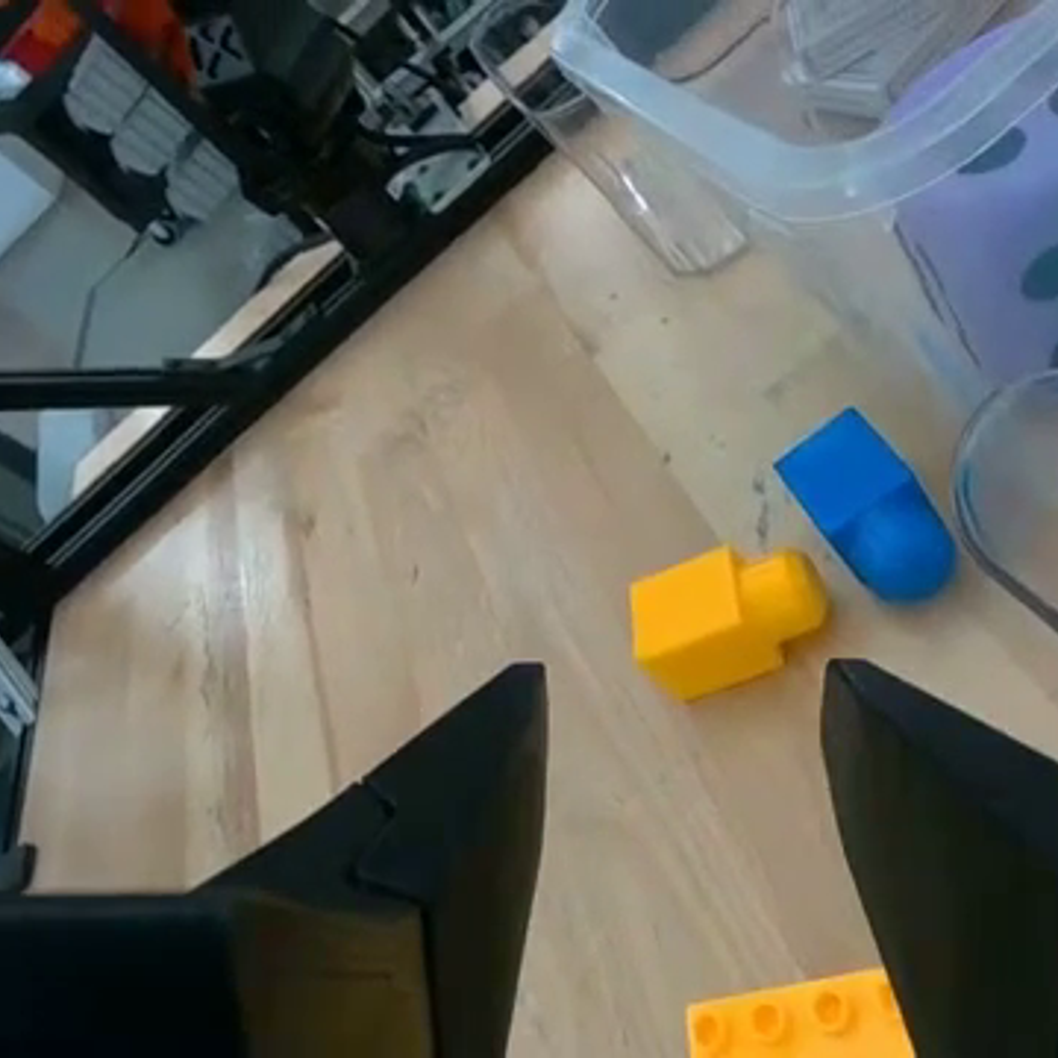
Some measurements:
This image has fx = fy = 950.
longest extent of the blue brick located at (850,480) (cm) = 6
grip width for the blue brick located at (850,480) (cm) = 3
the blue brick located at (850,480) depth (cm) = 28
